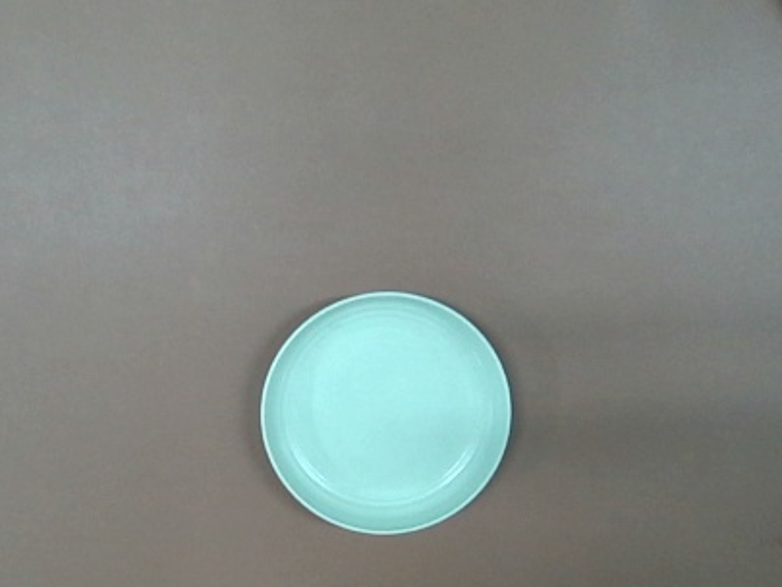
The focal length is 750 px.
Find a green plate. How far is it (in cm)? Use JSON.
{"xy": [385, 392], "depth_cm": 61.6}
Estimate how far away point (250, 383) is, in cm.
62.3
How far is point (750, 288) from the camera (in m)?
0.596
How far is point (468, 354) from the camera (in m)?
0.603
